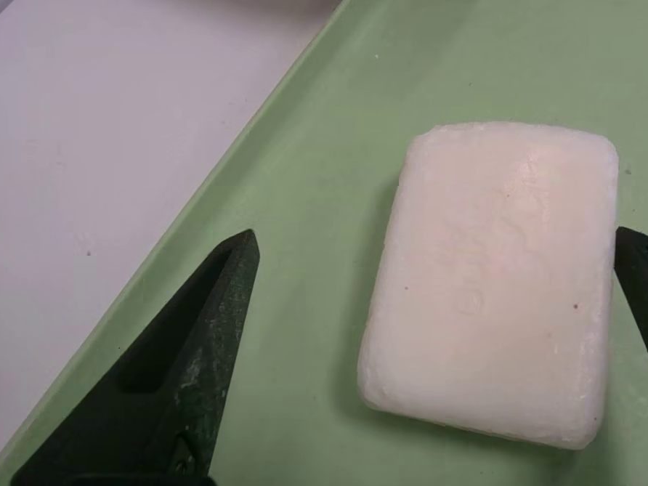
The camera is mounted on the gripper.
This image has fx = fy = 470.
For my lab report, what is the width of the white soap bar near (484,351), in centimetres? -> I'd say 5.7 cm.
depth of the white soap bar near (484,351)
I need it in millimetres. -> Its depth is about 109 mm.
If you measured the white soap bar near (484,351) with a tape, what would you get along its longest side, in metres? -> around 0.081 m
